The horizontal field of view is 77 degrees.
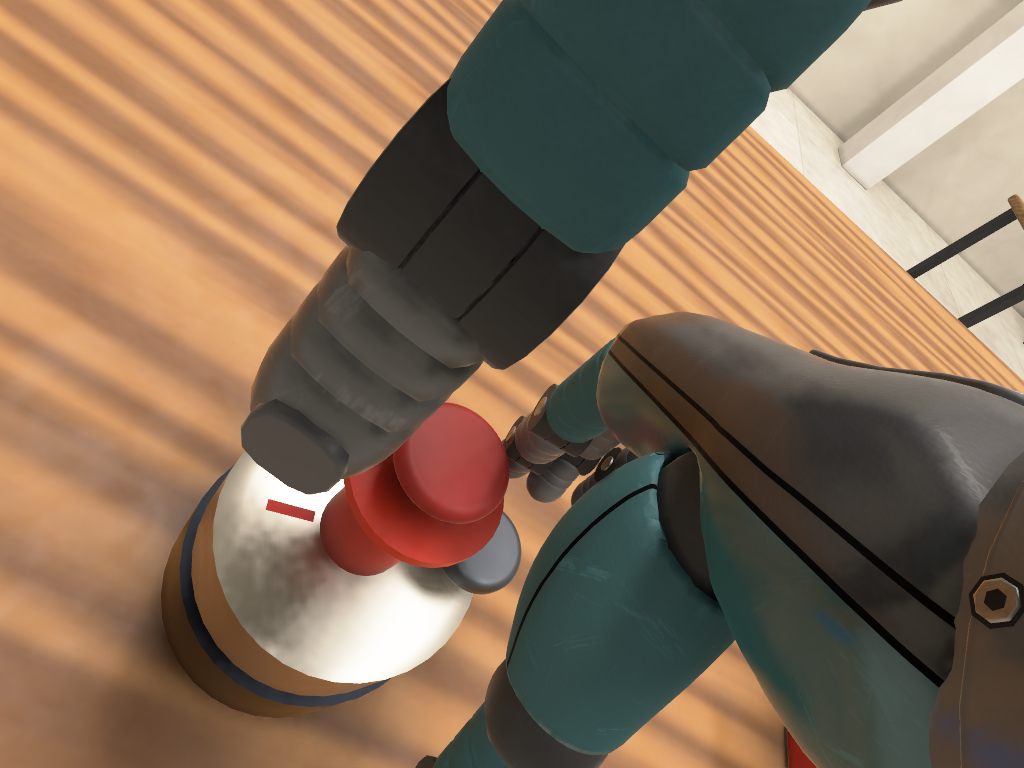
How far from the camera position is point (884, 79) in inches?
176.89

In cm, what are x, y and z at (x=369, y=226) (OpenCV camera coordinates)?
(-1.0, -1.1, 4.5)

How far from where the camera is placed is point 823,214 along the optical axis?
1.019 metres

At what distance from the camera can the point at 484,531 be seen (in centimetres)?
20.3

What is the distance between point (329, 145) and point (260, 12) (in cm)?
12.6

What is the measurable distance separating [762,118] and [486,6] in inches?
150.03

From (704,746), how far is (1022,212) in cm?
394.8

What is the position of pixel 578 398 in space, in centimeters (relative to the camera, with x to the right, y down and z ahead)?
(1.7, 0.4, 15.8)

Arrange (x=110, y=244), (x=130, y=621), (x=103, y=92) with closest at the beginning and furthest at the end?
1. (x=130, y=621)
2. (x=110, y=244)
3. (x=103, y=92)

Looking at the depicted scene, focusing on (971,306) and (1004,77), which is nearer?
(1004,77)

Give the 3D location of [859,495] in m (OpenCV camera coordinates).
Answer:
(0.034, 0.011, 0.062)

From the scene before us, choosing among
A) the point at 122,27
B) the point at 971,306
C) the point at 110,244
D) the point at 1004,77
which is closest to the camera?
the point at 110,244

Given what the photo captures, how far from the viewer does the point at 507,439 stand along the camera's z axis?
20.4cm

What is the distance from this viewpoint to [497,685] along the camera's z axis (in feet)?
0.357

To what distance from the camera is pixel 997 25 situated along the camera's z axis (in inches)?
152.40

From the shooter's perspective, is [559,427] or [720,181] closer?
[559,427]

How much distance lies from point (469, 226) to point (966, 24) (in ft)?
18.325

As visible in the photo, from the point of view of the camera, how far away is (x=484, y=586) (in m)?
0.235

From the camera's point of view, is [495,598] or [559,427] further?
[495,598]

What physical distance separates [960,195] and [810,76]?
155.6 centimetres

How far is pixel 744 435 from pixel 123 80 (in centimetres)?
43.4

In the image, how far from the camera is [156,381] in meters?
0.303

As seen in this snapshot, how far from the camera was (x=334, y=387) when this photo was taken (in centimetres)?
5.2
